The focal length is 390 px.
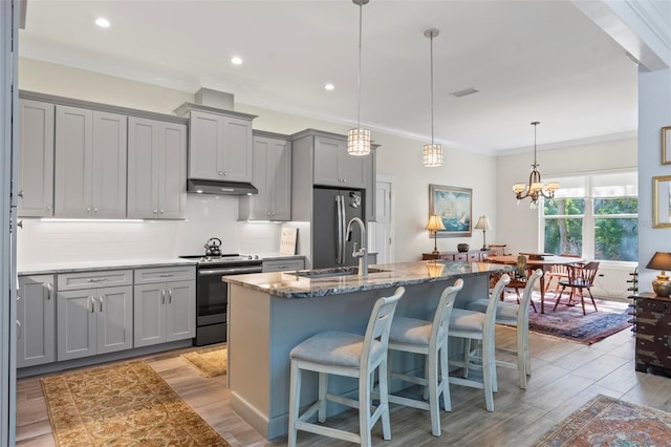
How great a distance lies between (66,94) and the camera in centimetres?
409

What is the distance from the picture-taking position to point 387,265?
365 centimetres

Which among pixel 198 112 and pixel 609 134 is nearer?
pixel 198 112

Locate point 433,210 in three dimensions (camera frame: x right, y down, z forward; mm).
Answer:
(1941, -259, 7797)

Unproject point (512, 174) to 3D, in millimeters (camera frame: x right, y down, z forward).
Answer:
(4002, -1104, 8922)

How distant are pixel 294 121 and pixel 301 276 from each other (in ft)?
11.2

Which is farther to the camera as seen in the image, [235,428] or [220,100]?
[220,100]

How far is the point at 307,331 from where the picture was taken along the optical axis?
2600 millimetres

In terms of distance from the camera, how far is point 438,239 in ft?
26.1

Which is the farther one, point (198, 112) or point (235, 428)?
point (198, 112)

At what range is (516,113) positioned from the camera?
20.2 ft

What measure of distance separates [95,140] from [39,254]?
4.16 ft

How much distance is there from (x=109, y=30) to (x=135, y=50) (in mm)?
389

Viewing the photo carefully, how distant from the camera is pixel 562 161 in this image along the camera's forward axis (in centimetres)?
807

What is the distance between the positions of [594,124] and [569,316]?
3.32m

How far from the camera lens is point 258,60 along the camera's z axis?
4.21 metres

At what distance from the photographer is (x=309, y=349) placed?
2.24m

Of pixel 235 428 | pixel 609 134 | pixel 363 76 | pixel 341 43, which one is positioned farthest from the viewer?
pixel 609 134

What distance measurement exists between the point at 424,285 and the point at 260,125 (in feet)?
11.0

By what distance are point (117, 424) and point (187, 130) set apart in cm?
305

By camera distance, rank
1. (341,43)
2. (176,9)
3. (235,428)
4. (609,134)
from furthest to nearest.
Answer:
(609,134), (341,43), (176,9), (235,428)

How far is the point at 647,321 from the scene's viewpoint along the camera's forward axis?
11.6 ft

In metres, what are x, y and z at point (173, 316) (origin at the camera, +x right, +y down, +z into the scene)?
(-1.69, 0.97, 4.12)
